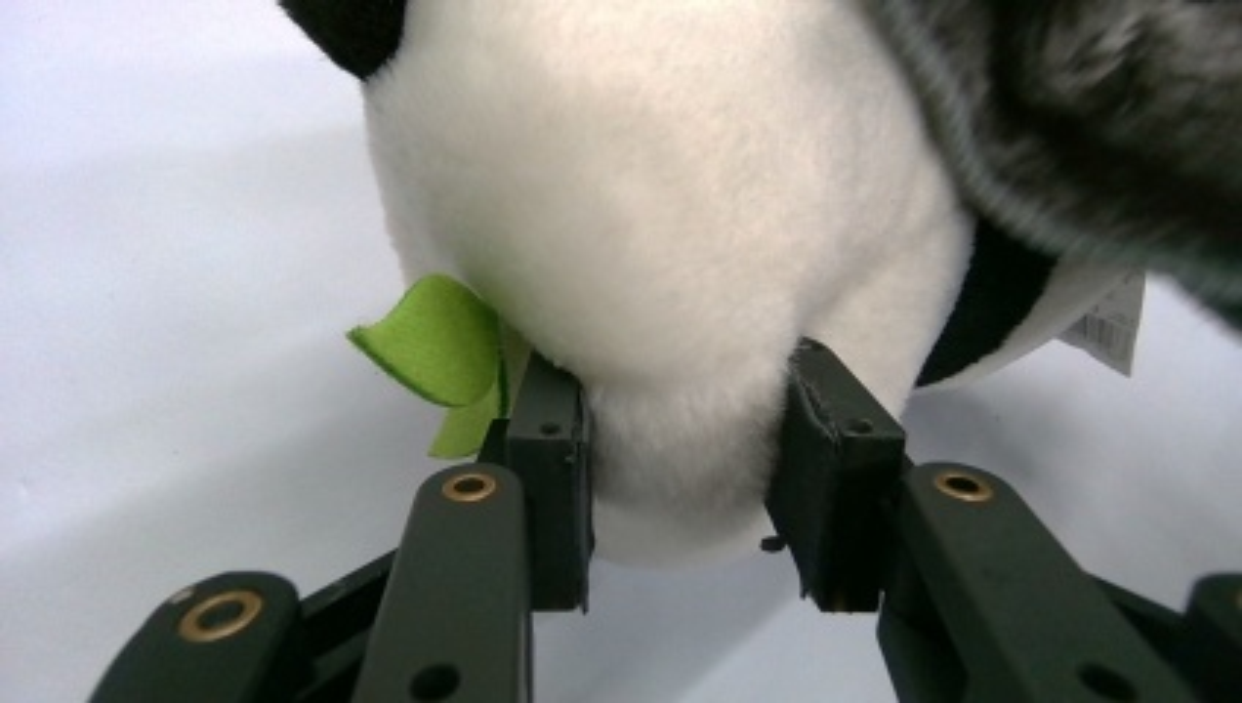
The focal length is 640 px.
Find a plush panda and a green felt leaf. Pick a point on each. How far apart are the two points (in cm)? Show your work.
Plush panda: pixel (710, 180), depth ≈ 8.0 cm
Green felt leaf: pixel (432, 344), depth ≈ 8.6 cm
Gap across the image ≈ 4.2 cm
Depth gap = 8.6 − 8.0 = 0.6 cm
Total distance = √(gap across the image² + depth gap²) = √(4.2² + 0.6²) = 4.2 cm
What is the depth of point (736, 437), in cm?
8.8
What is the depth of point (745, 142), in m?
0.088
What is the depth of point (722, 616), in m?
0.165
